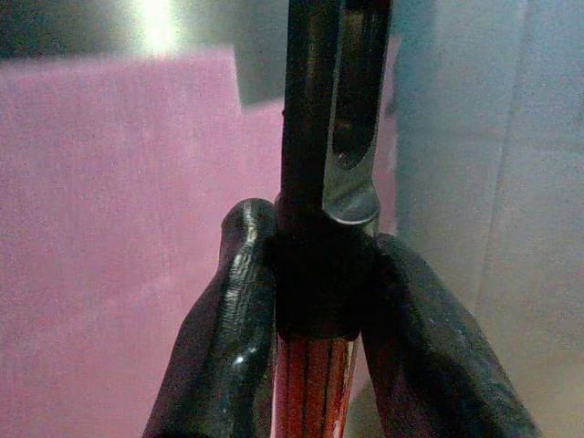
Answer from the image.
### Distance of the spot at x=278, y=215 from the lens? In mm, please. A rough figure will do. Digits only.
74

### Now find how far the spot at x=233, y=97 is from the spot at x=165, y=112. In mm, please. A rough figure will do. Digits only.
48

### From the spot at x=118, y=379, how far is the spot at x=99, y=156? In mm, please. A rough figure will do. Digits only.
128

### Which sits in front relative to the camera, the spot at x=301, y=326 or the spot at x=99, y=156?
spot at x=301, y=326

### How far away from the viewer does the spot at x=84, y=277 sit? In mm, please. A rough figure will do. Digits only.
189

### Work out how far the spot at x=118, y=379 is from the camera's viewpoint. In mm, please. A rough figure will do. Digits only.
215

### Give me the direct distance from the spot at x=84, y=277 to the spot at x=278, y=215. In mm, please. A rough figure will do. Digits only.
159

